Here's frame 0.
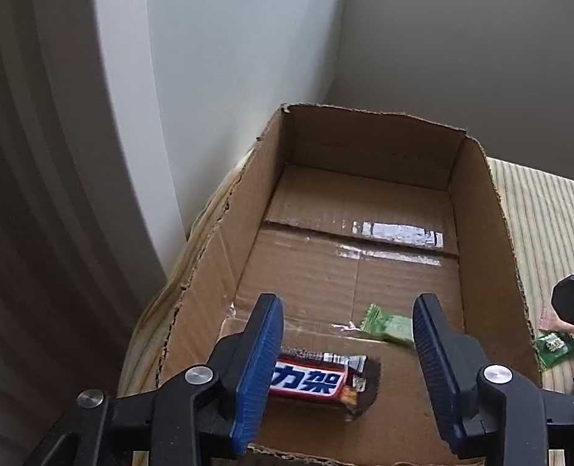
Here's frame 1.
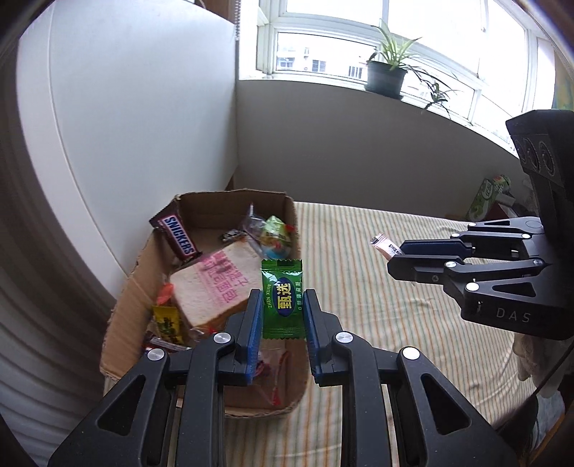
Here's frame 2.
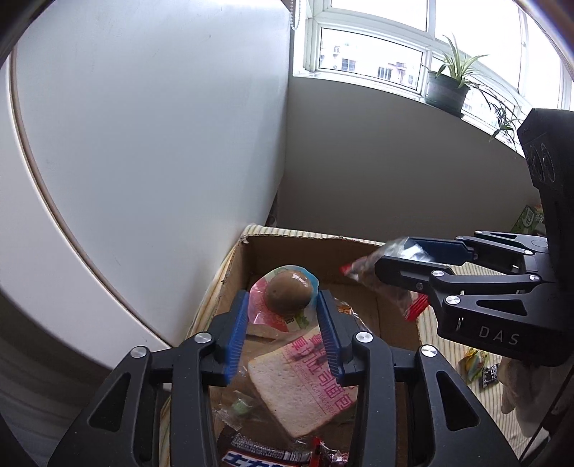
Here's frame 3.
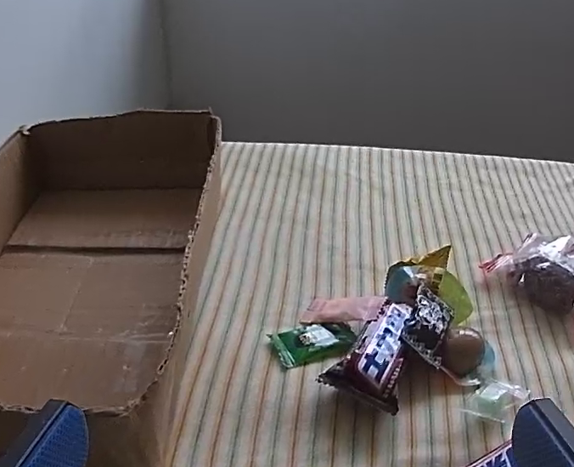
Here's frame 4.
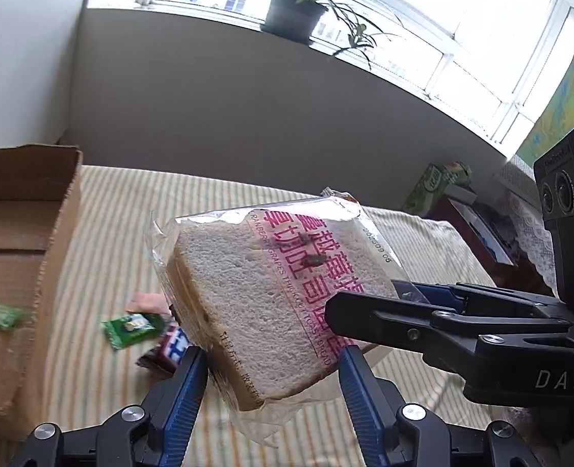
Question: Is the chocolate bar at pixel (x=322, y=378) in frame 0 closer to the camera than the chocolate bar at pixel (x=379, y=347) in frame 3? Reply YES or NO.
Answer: YES.

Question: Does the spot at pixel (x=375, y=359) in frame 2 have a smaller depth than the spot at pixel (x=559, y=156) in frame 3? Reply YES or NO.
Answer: YES.

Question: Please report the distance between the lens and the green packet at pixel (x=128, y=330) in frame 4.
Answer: 201 mm.

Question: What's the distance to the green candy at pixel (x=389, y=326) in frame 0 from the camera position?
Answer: 221 mm.

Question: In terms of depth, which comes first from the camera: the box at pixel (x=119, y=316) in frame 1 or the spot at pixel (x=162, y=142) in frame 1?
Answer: The box at pixel (x=119, y=316) in frame 1.

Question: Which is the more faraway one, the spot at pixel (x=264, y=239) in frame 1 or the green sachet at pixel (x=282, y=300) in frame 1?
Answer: The spot at pixel (x=264, y=239) in frame 1.

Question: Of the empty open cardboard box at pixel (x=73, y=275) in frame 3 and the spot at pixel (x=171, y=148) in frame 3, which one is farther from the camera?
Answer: The spot at pixel (x=171, y=148) in frame 3.

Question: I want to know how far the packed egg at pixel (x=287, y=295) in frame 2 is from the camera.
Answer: 115 mm.

